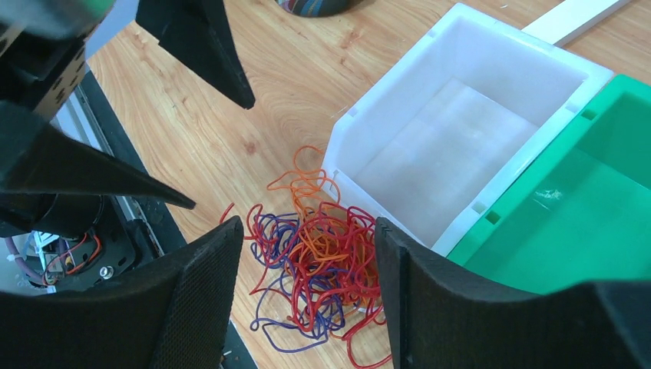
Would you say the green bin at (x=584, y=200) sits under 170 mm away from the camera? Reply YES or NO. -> NO
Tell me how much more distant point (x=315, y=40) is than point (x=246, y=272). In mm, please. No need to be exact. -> 77
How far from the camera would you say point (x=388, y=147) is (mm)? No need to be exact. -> 317
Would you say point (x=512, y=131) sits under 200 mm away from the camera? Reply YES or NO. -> NO
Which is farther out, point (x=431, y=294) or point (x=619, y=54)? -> point (x=619, y=54)
